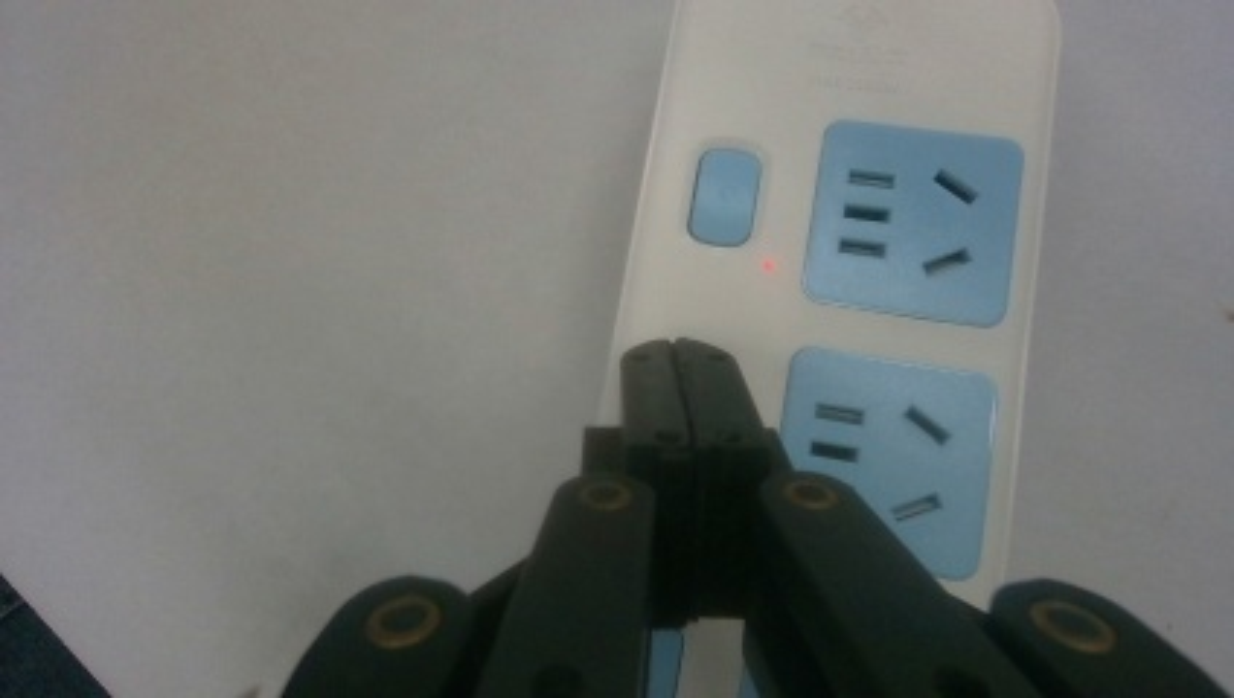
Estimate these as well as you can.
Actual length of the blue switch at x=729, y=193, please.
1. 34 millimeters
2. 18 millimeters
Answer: 2. 18 millimeters
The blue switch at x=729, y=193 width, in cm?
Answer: 1.2 centimeters.
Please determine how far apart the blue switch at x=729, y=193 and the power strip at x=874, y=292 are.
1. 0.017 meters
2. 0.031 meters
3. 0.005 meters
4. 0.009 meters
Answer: 2. 0.031 meters
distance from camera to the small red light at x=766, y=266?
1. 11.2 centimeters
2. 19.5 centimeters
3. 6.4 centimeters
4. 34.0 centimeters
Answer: 1. 11.2 centimeters
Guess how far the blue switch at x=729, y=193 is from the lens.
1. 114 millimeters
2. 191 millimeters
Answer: 1. 114 millimeters
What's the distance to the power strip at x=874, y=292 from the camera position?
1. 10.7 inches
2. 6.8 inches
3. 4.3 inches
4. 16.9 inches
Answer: 3. 4.3 inches
